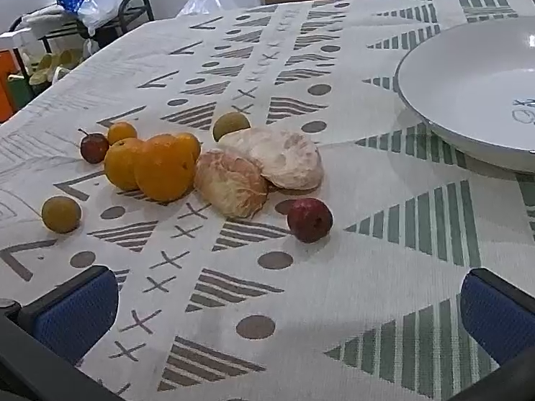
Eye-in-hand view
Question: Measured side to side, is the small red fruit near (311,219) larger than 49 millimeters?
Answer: no

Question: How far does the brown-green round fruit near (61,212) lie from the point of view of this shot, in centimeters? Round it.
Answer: ~34 centimeters

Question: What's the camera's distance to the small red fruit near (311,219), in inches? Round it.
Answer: ~11 inches

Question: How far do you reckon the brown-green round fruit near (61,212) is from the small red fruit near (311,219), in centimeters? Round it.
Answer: ~17 centimeters

